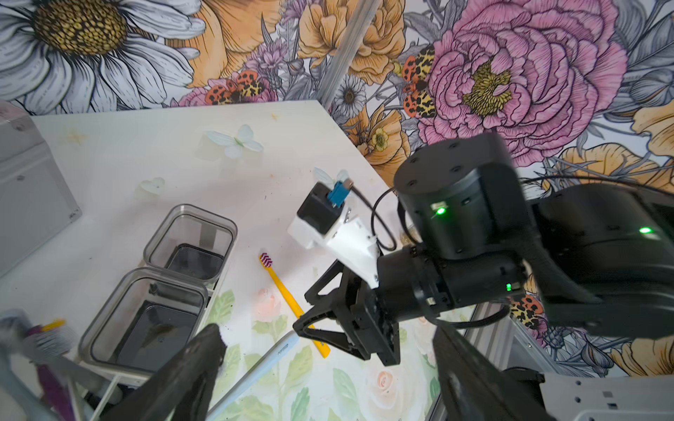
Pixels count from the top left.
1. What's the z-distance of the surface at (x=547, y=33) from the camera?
The surface at (x=547, y=33) lies at roughly 43.2cm from the camera.
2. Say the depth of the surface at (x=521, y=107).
The surface at (x=521, y=107) has a depth from the camera of 48.8cm.
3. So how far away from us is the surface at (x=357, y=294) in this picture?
The z-distance from the camera to the surface at (x=357, y=294) is 19.7cm.
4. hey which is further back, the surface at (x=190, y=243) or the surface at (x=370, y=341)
When the surface at (x=190, y=243) and the surface at (x=370, y=341) are compared by camera distance, the farther is the surface at (x=190, y=243).
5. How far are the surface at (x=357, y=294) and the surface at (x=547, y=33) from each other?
The real-world distance between the surface at (x=357, y=294) and the surface at (x=547, y=33) is approximately 57.2cm.
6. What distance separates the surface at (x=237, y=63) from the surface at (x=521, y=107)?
The straight-line distance between the surface at (x=237, y=63) and the surface at (x=521, y=107) is 61.8cm.
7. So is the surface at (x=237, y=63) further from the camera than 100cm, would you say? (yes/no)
No
